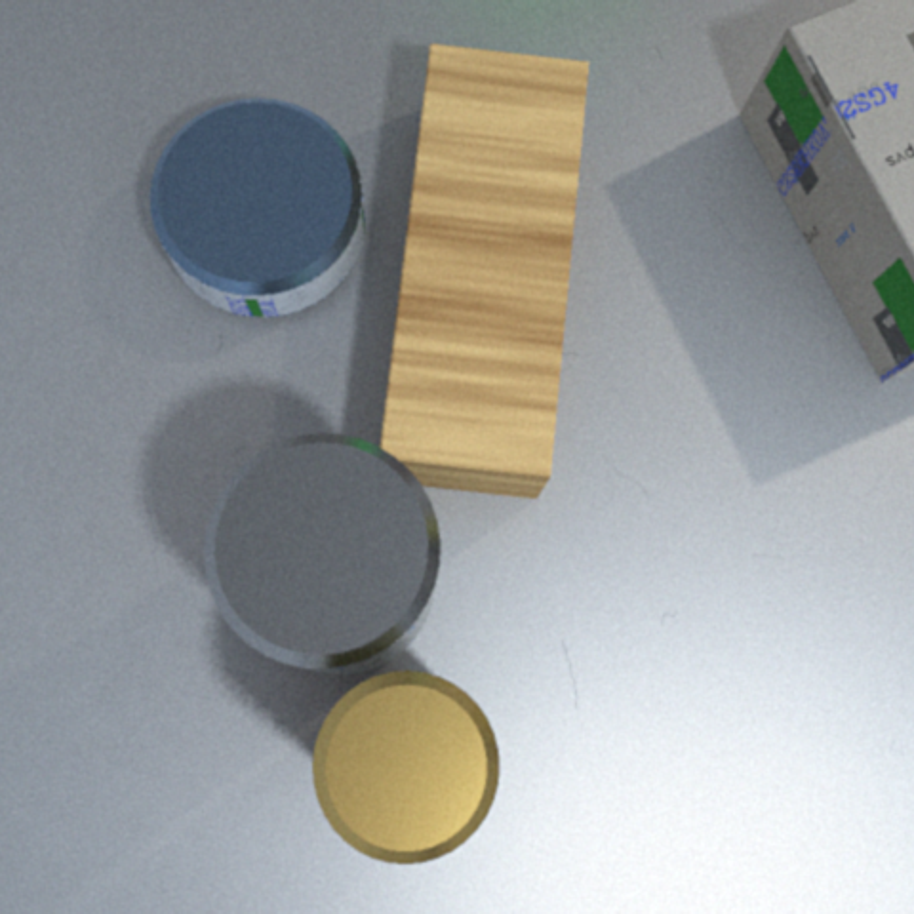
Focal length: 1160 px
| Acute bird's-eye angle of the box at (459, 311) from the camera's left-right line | 84° |
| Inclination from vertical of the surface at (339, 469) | 90° |
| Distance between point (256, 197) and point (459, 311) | 3.8 inches |
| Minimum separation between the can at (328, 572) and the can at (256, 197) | 3.0 inches |
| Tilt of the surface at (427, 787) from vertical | 90° |
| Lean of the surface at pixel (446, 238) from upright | 90° |
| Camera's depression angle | 78° |
